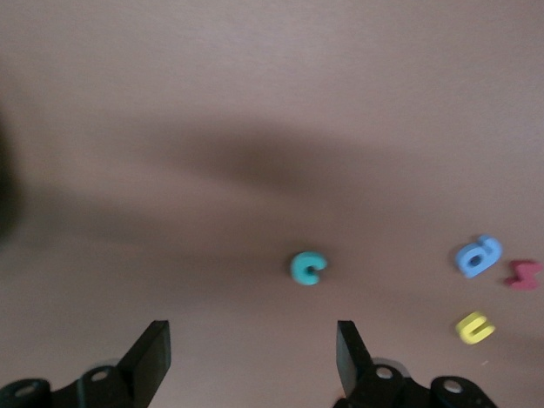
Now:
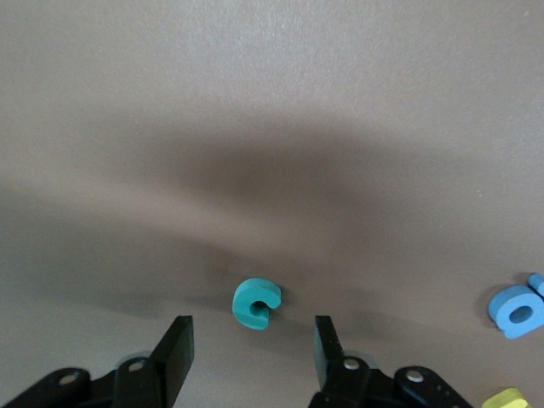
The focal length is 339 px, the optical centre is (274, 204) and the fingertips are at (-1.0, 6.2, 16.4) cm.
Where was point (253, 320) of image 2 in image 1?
[306, 278]
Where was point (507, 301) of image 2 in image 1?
[465, 254]
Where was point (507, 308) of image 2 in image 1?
[466, 258]
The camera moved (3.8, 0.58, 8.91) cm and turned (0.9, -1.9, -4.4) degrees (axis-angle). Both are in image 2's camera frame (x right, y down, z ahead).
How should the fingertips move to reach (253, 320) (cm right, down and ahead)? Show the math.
In image 1: (306, 278)
Lens distortion: small
Without the rotation = (306, 278) rotated by (-0.9, 1.9, 4.4) degrees = (311, 287)
Shift in x = 311 - 253 = 58 px
Pixels from centre = 311 - 274 = 37 px
Depth = (focal length * move right - pixels from centre * move ahead) / shift = (339 * 3.8 - 37 * 8.91) / 58 = (1288.2 - 329.67) / 58 = 958.53 / 58 = 16.5 cm
Right of the camera = (x - centre x) * depth / focal length = (253 - 274) * 16.5 / 339 = -1.0 cm
Down from the camera = (y - centre y) * depth / focal length = (320 - 204) * 16.5 / 339 = 5.6 cm
From the fingertips = (right, down, depth) - fingertips = (-1.0, 5.6, 16.5) - (-1.0, 6.2, 16.4) = (0.0, -0.6, 0.1) cm
Between the fingers? yes
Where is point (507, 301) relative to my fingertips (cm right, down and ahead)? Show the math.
In image 1: (465, 254)
Lens distortion: small
Without the rotation = (465, 254) rotated by (-0.9, 1.9, 4.4) degrees = (476, 276)
Shift in x = 476 - 507 = -31 px
Pixels from centre = 476 - 274 = 202 px
Depth = (focal length * move right - pixels from centre * move ahead) / shift = (339 * 3.8 - 202 * 8.91) / (-31) = (1288.2 - 1799.82) / (-31) = -511.62 / (-31) = 16.5 cm
Right of the camera: about 11.5 cm
Down from the camera: about 4.8 cm
From the fingertips = (right, down, depth) - fingertips = (11.5, 4.8, 16.5) - (-1.0, 6.2, 16.4) = (12.5, -1.4, 0.1) cm
Between the fingers? no
